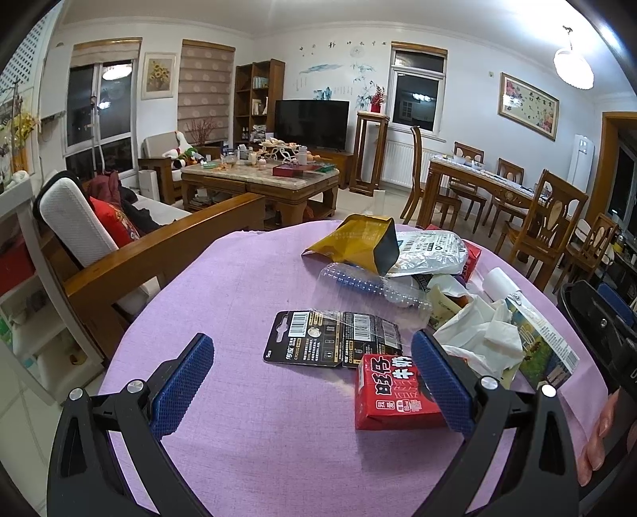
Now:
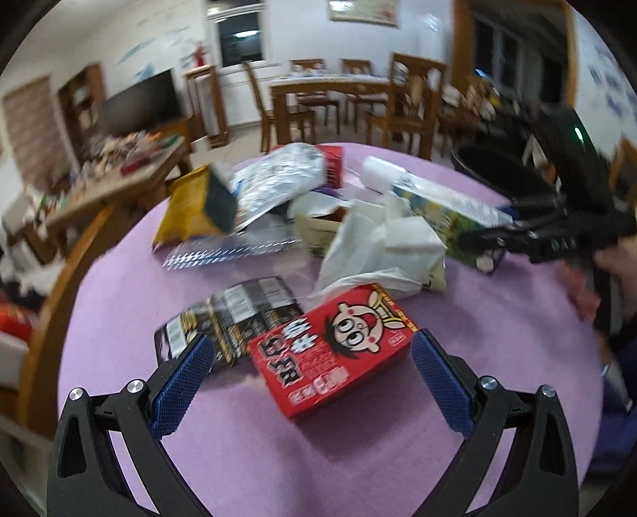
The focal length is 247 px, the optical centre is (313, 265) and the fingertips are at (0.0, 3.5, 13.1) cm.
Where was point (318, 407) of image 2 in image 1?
[385, 422]
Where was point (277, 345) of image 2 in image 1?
[384, 366]
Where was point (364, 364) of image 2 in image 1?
[434, 406]
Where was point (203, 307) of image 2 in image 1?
[333, 316]
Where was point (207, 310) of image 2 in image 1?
[335, 319]
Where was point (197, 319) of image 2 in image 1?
[323, 322]
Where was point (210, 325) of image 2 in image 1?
[333, 331]
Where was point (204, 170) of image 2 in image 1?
[387, 221]
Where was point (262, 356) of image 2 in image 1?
[371, 367]
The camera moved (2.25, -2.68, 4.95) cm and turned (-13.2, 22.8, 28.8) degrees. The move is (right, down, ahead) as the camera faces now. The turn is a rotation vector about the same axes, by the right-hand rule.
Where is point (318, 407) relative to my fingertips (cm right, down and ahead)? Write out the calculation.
In image 1: (385, 422)
Lens distortion: significant, but it mostly cancels in the depth
Without the rotation = (385, 422) rotated by (13.2, -22.8, -28.8) degrees = (329, 323)
Shift in y = 323 - 407 = -84 px
Pixels from centre = 323 - 265 = 58 px
Depth = (focal length * move down - pixels from centre * move ahead) / shift = (247 * (-2.68) - 58 * 4.95) / (-84) = (-661.96 - 287.1) / (-84) = -949.06 / (-84) = 11.3 cm
Right of the camera: about 0.2 cm
Down from the camera: about 7.4 cm
From the fingertips = (right, down, depth) - fingertips = (0.2, 7.4, 11.3) - (0.0, 3.5, 13.1) = (0.2, 3.9, -1.8) cm
Would the fingertips close on that exact spot? no
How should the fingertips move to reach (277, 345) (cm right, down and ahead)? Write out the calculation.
In image 1: (384, 366)
Lens distortion: small
Without the rotation = (384, 366) rotated by (13.2, -22.8, -28.8) degrees = (308, 284)
Shift in y = 284 - 345 = -61 px
Pixels from centre = 284 - 265 = 19 px
Depth = (focal length * move down - pixels from centre * move ahead) / shift = (247 * (-2.68) - 19 * 4.95) / (-61) = (-661.96 - 94.05) / (-61) = -756.01 / (-61) = 12.4 cm
Right of the camera: about -1.9 cm
Down from the camera: about 4.2 cm
From the fingertips = (right, down, depth) - fingertips = (-1.9, 4.2, 12.4) - (0.0, 3.5, 13.1) = (-1.9, 0.7, -0.7) cm
Would the fingertips close on that exact spot? yes
